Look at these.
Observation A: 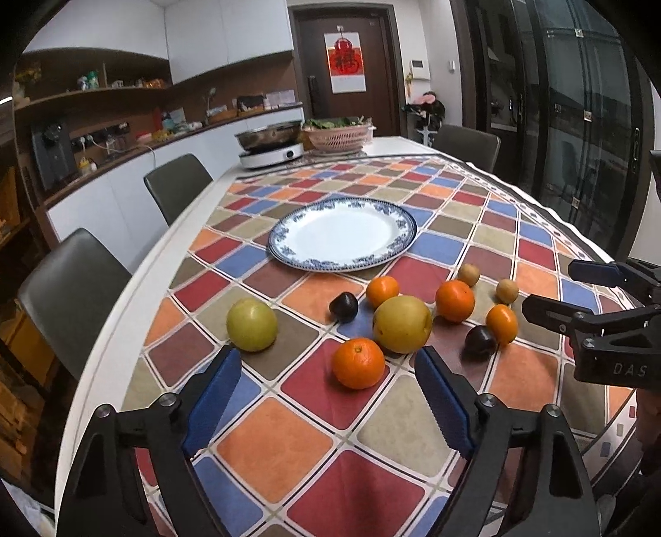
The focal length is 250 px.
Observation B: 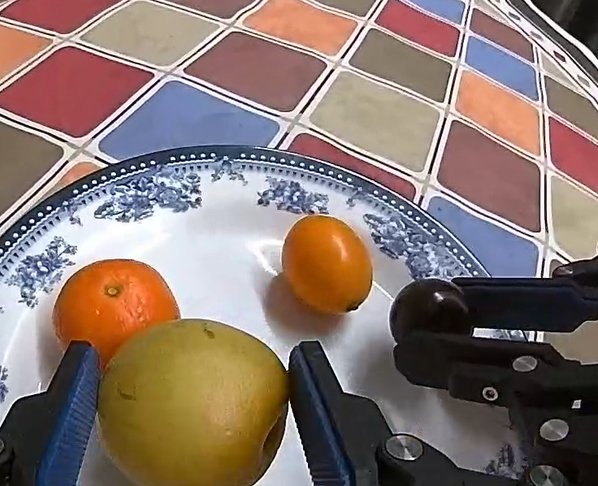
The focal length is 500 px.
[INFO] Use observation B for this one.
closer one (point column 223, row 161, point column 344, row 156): Point column 223, row 161
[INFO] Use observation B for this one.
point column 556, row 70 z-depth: 40.9 cm
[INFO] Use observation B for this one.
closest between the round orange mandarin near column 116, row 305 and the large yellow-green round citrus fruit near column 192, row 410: The large yellow-green round citrus fruit
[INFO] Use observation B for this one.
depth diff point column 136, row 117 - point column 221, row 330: 12.1 cm
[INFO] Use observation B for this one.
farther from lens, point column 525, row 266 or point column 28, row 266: Point column 525, row 266
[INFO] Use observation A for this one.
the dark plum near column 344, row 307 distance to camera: 23.4 cm
